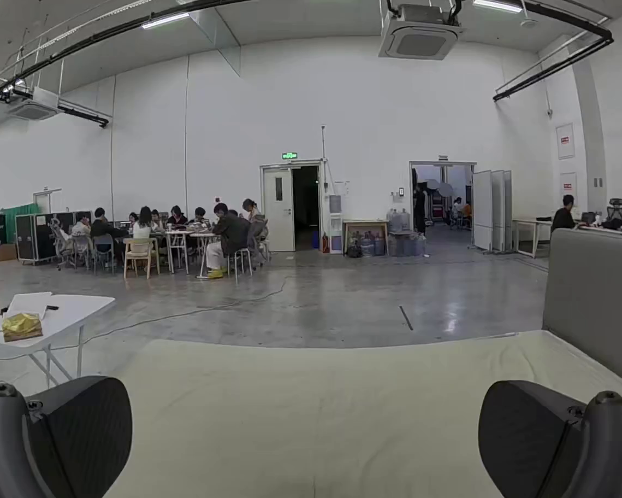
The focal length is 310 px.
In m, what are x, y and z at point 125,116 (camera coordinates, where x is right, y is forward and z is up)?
(-5.228, 7.173, 3.667)

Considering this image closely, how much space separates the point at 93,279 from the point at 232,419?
5324 millimetres

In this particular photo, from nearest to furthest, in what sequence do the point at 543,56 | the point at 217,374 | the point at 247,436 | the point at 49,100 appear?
the point at 247,436 → the point at 217,374 → the point at 49,100 → the point at 543,56

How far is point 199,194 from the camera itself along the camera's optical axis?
7418 millimetres

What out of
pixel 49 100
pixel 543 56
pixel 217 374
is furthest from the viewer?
pixel 543 56

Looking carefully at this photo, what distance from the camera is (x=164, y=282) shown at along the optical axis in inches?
181.05

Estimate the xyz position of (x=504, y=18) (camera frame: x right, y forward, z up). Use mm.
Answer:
(4416, 4786, 5116)

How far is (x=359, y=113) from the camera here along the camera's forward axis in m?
6.88

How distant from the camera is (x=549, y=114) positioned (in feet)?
20.81

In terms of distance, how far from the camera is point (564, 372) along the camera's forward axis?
85.7 cm

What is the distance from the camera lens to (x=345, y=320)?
119.79 inches

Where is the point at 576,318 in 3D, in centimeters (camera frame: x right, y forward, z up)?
(115.6, 101.3, -32.1)

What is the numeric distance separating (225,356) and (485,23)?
26.782ft

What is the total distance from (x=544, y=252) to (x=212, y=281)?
6.96 metres

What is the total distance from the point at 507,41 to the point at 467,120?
8.475ft

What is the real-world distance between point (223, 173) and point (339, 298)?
5.00 meters

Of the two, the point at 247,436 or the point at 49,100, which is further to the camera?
the point at 49,100

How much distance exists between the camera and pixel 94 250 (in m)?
5.04

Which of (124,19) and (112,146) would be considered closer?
(124,19)

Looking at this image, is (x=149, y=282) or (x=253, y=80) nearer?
(x=149, y=282)

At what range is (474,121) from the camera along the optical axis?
665.8 cm

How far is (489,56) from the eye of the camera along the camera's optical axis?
6.25 meters

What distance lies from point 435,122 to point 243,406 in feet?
24.93
